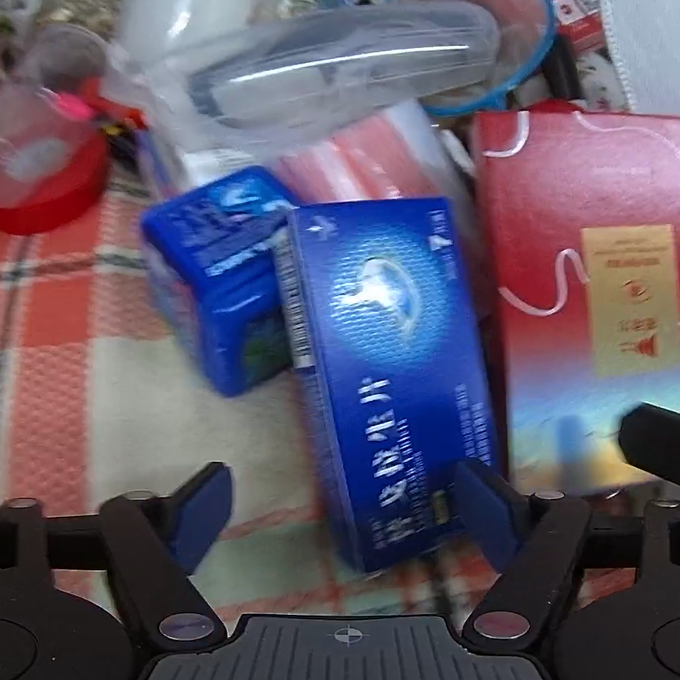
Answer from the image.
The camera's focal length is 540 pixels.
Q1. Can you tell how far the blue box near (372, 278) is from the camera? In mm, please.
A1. 155 mm.

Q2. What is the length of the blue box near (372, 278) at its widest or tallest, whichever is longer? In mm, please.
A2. 109 mm.

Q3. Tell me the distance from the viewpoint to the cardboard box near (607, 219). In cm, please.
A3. 16.6 cm.

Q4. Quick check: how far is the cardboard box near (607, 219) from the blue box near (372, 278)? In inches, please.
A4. 3.4 in.

